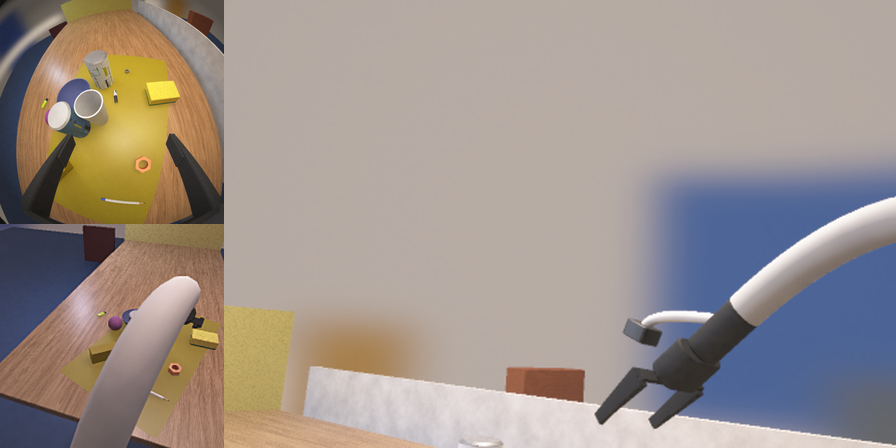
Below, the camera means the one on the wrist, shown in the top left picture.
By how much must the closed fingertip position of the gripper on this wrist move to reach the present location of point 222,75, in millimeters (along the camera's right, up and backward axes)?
(438, 186, -101)

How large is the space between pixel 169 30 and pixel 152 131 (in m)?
0.750

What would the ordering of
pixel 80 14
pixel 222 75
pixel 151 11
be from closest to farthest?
pixel 222 75 → pixel 151 11 → pixel 80 14

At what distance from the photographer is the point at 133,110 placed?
11.55 inches

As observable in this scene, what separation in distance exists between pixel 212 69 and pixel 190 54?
181mm

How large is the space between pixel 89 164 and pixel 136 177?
5.41 inches

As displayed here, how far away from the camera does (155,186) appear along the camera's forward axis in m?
0.201

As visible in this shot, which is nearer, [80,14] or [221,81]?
[221,81]

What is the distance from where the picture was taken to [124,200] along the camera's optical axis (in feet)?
0.659

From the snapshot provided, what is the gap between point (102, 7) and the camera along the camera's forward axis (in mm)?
796

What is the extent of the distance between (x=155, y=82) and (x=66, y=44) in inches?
26.61

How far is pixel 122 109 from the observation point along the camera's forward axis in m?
0.301

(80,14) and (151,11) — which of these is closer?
(151,11)

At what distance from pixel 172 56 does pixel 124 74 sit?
26.6 cm

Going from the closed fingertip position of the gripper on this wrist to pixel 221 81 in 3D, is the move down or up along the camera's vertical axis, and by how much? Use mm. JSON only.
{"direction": "up", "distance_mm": 163}

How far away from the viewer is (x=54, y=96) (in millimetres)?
375

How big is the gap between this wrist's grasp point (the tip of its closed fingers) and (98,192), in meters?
0.241

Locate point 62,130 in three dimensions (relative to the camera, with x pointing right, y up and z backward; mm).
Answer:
(-102, -37, -186)

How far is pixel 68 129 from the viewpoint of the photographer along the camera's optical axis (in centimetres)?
19.7

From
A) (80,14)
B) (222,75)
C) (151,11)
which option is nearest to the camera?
(222,75)

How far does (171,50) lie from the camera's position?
37.4cm

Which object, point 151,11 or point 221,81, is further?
point 151,11

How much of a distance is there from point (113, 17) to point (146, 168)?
1.193m

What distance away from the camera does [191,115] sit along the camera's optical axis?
0.252 meters

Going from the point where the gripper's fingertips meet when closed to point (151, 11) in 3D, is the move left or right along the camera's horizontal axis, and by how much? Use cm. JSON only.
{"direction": "right", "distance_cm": 34.6}

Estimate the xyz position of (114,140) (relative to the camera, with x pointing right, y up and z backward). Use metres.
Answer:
(0.007, -0.080, -0.271)

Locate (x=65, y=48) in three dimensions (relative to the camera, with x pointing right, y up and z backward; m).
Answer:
(-0.324, 0.426, -0.531)
